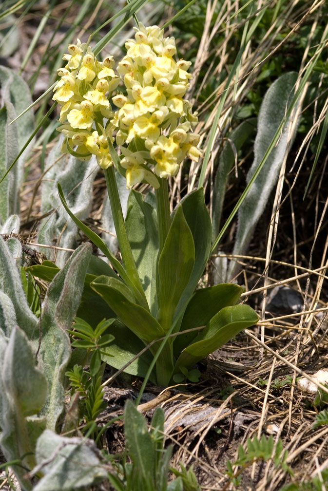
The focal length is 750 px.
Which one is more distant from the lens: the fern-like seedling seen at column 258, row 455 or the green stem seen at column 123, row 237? The green stem.
